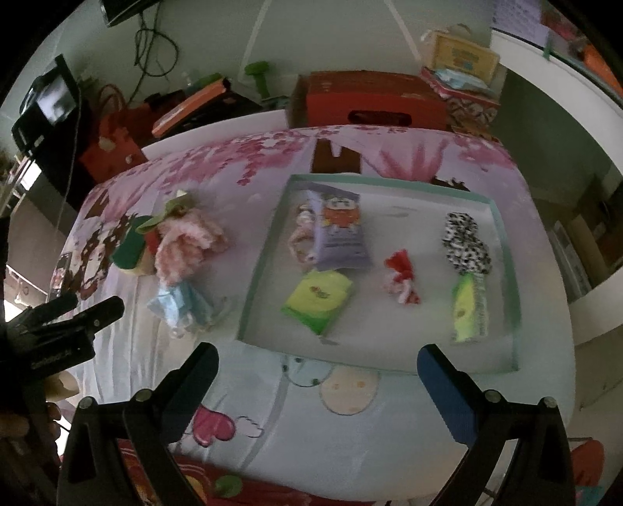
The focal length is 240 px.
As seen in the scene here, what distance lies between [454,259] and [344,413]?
0.193 metres

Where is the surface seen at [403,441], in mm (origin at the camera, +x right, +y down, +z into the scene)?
(84, 160, 178)

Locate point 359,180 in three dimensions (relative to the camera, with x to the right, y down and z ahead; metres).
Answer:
(0.058, -0.124, 0.298)

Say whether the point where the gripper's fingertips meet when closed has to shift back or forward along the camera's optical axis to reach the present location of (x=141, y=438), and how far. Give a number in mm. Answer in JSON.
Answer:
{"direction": "back", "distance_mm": 86}

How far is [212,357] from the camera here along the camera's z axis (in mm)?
100

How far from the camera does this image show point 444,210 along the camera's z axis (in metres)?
0.285

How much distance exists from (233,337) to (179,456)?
0.557 ft

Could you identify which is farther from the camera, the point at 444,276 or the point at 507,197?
the point at 507,197

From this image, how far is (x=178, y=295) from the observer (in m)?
0.235

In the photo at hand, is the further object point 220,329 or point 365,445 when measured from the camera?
point 220,329

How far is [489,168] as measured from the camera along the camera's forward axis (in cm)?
32.2

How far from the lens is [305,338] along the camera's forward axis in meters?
0.237

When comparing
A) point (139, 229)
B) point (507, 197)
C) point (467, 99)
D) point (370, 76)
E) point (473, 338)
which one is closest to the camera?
point (473, 338)

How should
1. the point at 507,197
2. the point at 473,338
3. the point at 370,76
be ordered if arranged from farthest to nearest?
the point at 370,76 > the point at 507,197 > the point at 473,338

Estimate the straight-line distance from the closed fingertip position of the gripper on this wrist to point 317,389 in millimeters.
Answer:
113

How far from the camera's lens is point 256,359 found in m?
0.233

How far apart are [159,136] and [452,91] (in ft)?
2.410

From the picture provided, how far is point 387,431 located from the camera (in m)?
0.185

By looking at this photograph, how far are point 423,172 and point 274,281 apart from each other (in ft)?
0.924

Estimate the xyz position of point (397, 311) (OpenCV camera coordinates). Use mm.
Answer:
(85, 39, 237)

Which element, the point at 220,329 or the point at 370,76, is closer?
the point at 220,329

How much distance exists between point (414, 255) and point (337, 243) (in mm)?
97

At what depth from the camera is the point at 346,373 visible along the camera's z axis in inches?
8.55

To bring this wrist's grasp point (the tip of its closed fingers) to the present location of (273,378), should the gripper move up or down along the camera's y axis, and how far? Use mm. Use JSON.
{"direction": "down", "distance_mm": 68}

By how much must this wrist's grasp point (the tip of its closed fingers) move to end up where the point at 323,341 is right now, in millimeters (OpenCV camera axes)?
(6, 31, 104)

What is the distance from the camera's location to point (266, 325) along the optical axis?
0.810 feet

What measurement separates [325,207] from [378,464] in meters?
0.264
